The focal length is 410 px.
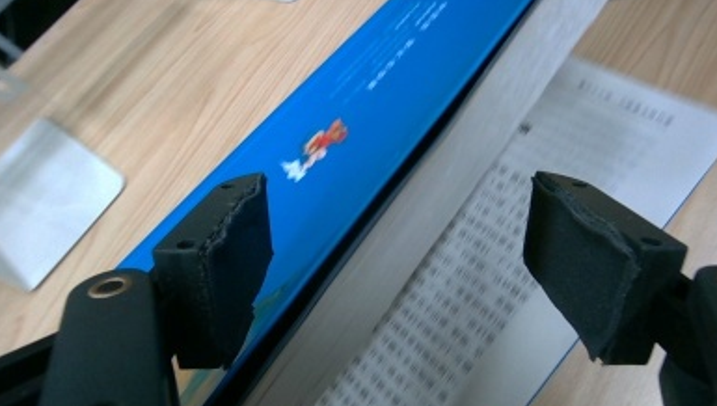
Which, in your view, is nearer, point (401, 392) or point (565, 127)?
point (401, 392)

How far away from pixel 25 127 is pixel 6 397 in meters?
0.354

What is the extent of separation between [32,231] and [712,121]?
1.253ft

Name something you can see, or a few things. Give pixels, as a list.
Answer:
- raised page block (460, 174)

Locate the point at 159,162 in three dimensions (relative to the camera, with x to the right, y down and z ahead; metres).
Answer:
(-0.127, -0.026, 0.263)

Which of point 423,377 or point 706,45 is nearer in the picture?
point 423,377

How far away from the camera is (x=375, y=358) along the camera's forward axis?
6.60 inches

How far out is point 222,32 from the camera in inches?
12.08

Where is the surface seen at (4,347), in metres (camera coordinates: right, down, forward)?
(-0.199, 0.082, 0.233)

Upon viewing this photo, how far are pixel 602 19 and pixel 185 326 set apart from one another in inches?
9.49

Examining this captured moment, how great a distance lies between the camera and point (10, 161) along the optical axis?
0.312 meters

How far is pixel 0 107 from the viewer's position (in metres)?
0.355

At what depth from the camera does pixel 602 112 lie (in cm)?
18.5

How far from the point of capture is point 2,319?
243 mm

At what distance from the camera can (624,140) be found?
0.577 ft

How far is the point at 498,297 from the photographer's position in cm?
16.3

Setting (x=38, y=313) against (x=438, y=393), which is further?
(x=38, y=313)
